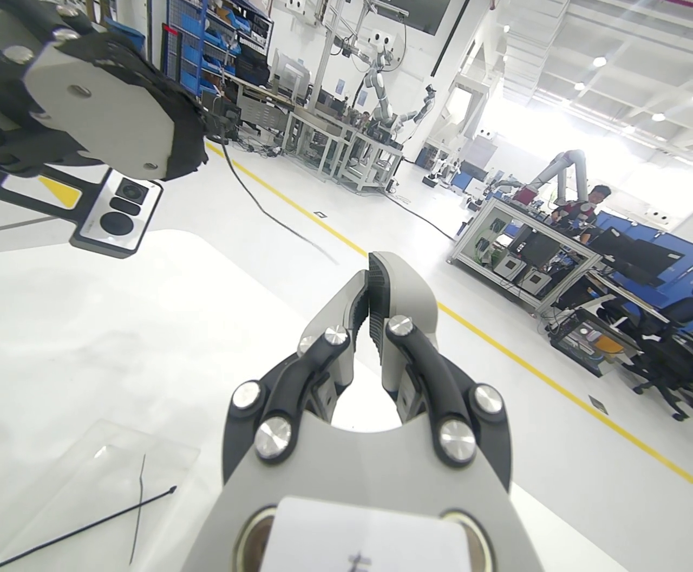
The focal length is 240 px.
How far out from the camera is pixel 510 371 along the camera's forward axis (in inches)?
71.84

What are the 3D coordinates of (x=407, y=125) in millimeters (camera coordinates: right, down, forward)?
(731, -2596, 4391)

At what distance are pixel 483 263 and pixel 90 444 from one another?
332.7 cm

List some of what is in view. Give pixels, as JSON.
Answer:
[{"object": "clear sheet", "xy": [109, 449]}]

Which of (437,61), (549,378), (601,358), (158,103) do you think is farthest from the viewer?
(437,61)

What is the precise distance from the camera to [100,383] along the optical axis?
267 millimetres

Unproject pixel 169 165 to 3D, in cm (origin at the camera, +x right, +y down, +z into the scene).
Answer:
(-10.9, -5.7, 13.3)

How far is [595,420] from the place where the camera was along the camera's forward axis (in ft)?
5.755

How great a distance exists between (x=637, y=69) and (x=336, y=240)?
5.906 metres

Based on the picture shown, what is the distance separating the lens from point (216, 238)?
64.85 inches

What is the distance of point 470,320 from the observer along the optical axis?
2229 millimetres

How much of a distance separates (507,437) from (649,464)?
107.95 inches

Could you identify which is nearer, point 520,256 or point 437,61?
point 520,256

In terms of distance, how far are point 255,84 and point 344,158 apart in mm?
1643

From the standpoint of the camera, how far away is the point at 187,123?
0.388 ft

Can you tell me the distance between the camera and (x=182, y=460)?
24.7cm

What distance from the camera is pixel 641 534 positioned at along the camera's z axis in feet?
3.785

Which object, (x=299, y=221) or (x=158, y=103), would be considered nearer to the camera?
(x=158, y=103)
